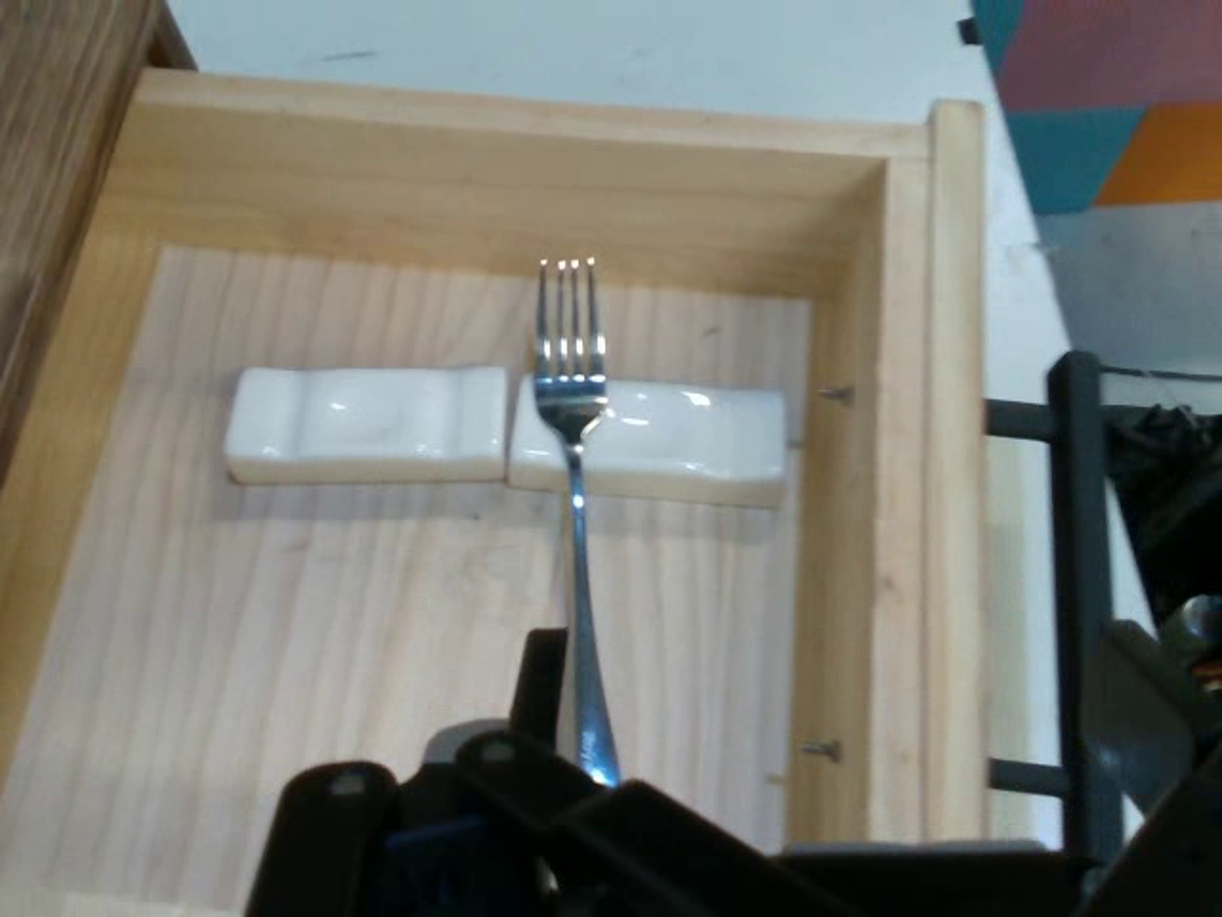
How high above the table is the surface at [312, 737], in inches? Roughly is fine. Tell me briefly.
Measured up from the table, the surface at [312, 737] is at 1 inch.

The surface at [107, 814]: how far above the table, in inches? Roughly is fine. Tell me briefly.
Measured up from the table, the surface at [107, 814] is at 1 inch.

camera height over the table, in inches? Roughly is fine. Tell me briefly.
The camera is 17 inches above the table.

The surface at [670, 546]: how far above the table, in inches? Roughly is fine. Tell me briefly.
The surface at [670, 546] is 1 inch above the table.

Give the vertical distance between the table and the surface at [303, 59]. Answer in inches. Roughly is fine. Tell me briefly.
Relative to the table, the height of the surface at [303, 59] is 0 inches.

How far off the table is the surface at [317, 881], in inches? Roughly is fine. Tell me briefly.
The surface at [317, 881] is 13 inches above the table.

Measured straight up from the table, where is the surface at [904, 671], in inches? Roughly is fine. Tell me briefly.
The surface at [904, 671] is 4 inches above the table.

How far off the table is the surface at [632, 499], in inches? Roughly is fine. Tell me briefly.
The surface at [632, 499] is 1 inch above the table.

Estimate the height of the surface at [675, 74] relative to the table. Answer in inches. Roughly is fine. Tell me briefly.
Relative to the table, the height of the surface at [675, 74] is 0 inches.

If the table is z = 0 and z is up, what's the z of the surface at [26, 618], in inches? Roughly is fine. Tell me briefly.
Measured up from the table, the surface at [26, 618] is at 1 inch.

